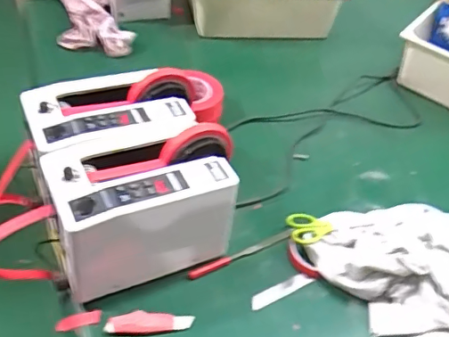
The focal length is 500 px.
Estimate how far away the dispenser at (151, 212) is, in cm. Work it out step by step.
Endpoints: (56, 225), (238, 177)
True size ≈ 24.6 cm
Size in pixels = sqrt((238 - 56)^2 + (225 - 177)^2) = 188 px
Depth = focal length * true size / size in pixels = 500 * 24.6 / 188 = 65.4 cm
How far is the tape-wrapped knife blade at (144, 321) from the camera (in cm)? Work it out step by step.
Endpoints: (106, 322), (193, 322)
True size ≈ 10.5 cm
Size in pixels = 193 - 106 = 87 px
Depth = focal length * true size / size in pixels = 500 * 10.5 / 87 = 60.3 cm
